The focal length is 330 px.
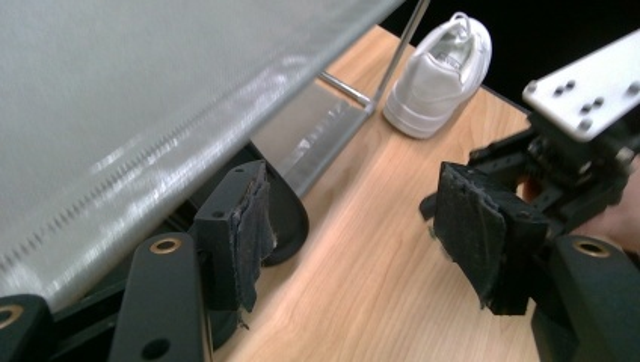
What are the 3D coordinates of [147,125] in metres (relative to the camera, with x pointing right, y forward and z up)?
(-0.077, 0.146, 0.024)

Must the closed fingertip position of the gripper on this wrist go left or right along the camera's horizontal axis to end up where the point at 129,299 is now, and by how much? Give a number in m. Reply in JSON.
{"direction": "left", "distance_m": 0.043}

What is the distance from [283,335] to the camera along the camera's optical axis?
28.1cm

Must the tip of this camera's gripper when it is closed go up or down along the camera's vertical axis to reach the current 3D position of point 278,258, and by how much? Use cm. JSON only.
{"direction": "down", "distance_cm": 6.1}

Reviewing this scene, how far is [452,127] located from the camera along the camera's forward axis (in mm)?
470

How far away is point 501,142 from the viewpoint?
0.858ft

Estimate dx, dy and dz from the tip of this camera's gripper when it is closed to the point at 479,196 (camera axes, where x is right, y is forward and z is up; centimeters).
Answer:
(3.1, -2.8, 0.2)

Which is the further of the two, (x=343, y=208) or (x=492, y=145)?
(x=343, y=208)

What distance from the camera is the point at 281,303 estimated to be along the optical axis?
29.5cm

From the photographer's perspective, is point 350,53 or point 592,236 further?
point 350,53

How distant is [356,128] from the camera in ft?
1.395

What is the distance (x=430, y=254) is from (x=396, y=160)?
0.408ft

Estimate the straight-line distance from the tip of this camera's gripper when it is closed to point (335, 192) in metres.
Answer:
0.259

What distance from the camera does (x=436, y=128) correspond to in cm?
43.0

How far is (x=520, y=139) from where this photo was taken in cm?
25.5

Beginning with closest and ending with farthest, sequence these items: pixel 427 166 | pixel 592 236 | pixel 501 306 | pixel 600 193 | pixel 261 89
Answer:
pixel 501 306, pixel 261 89, pixel 600 193, pixel 592 236, pixel 427 166

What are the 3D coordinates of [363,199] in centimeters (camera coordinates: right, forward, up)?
(5.1, 37.3, -2.2)

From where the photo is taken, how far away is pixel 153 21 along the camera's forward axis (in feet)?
0.544

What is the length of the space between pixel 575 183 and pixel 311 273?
223mm

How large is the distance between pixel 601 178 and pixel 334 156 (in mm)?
248

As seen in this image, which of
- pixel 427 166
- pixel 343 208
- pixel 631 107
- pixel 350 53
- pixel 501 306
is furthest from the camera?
pixel 350 53

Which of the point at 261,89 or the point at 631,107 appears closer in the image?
the point at 261,89

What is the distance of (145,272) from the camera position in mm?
61

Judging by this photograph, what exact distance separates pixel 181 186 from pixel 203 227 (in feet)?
0.207

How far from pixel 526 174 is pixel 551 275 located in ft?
0.727

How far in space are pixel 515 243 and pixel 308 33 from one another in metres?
0.161

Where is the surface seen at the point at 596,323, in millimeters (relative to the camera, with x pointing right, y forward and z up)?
(42, 49, -22)
